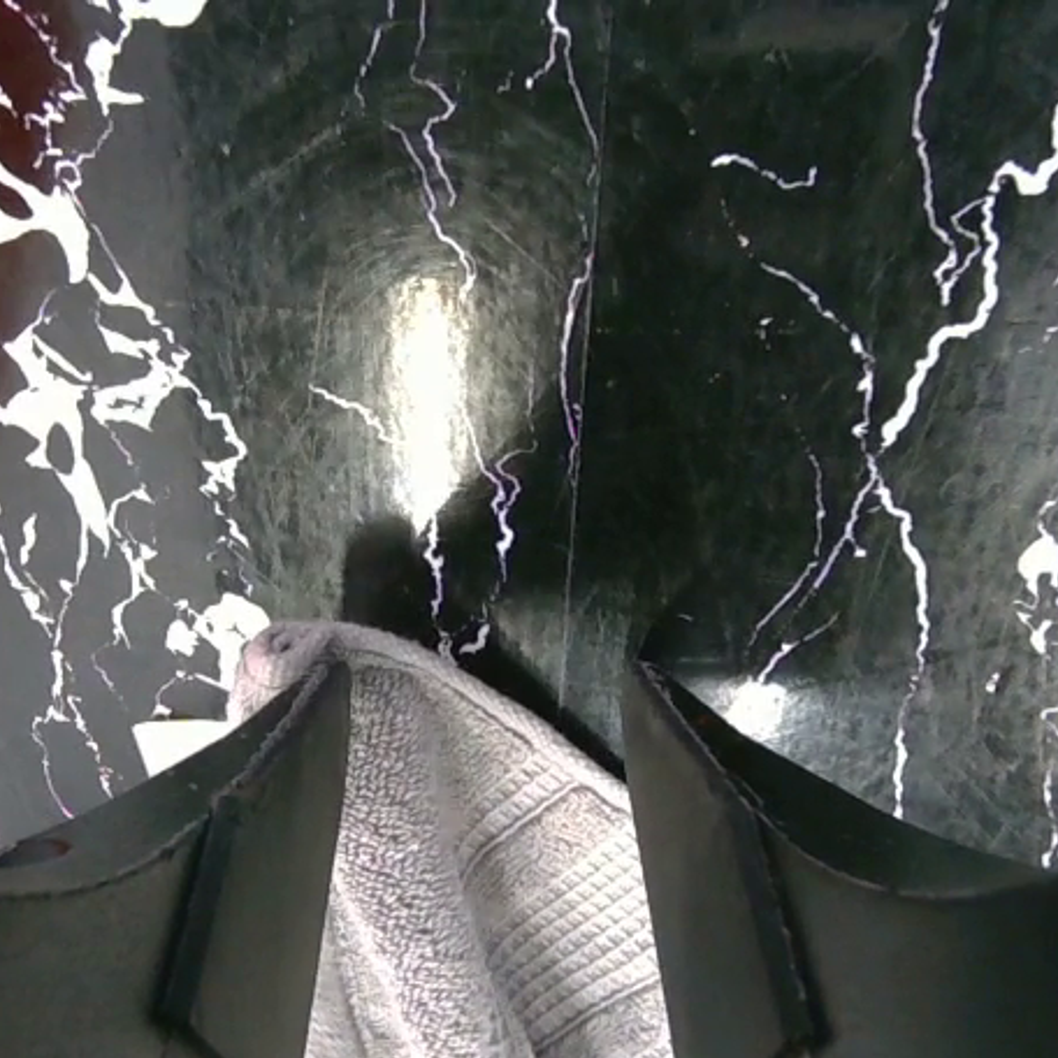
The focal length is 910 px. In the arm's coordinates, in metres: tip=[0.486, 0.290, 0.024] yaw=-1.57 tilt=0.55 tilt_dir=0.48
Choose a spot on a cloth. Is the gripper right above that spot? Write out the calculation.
Cloth: pixel (488, 980)
Going straight down, the gripper lands at: (501, 654)
Offset right in the image ≈ 0.000 m
Offset up in the image ≈ -0.069 m
Image right, in the arm's axes = (cos(yaw), sin(yaw)) = (cos(-1.57), sin(-1.57)) = (0.001, -1.000)
Image up, in the arm's axes = (-sin(yaw), cos(yaw)) = (1.000, 0.001)
Move = offset right × image right + offset up × image up = 0.000 × (0.001, -1.000) + (-0.069) × (1.000, 0.001) = (-0.069, 0.000) m
Goal = tip + move = (0.486, 0.290) + (-0.069, 0.000) = (0.417, 0.290) m
Length of the move = √((-0.069)² + 0.000²) = 0.069 m
Lined up (within 0.02 m)? 0.069 ≥ 0.02, so no
